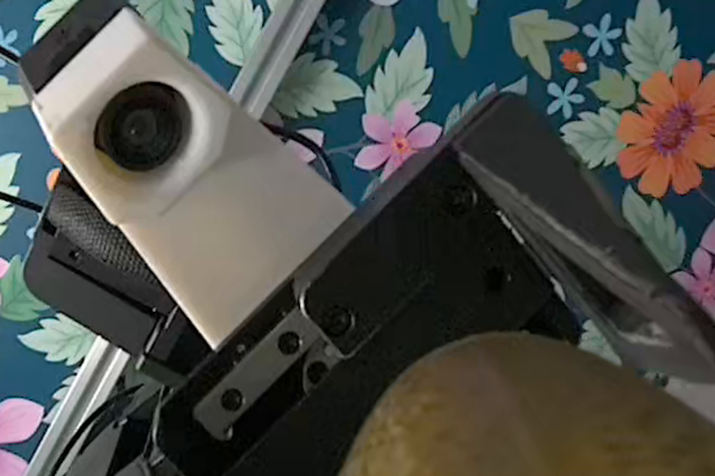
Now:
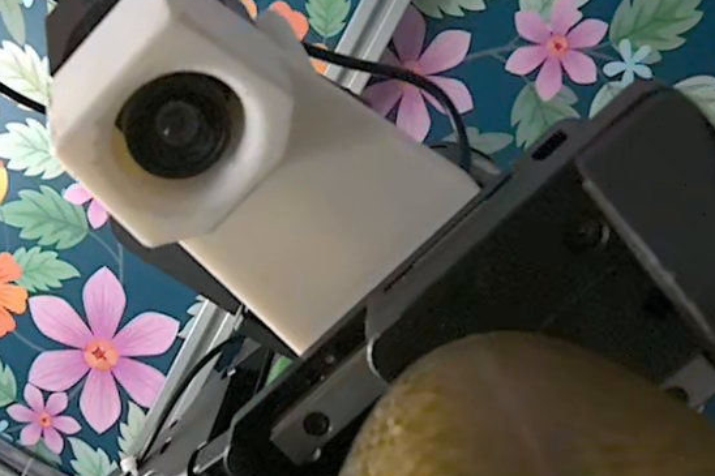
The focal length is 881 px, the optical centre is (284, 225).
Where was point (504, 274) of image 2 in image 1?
[363, 289]
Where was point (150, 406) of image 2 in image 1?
out of view
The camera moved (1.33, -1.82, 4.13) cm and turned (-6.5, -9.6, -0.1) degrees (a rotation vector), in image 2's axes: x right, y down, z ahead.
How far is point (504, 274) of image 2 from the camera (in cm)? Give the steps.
In image 1: (363, 289)
Lens distortion: small
Corrected for the turn = (363, 289) rotated by (6.5, 9.6, 0.1) degrees = (515, 189)
Shift in y = 189 - 274 = -85 px
Pixels from centre = 189 - 225 = -36 px
Depth = (focal length · move down - pixels from centre · move ahead) / shift = (881 · (-1.82) - (-36) · 4.13) / (-85) = (-1603.42 - (-148.68)) / (-85) = -1454.74 / (-85) = 17.1 cm
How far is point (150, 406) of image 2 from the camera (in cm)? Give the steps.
In image 1: out of view, so can't triangulate
Depth by eye ≈ 74.1 cm
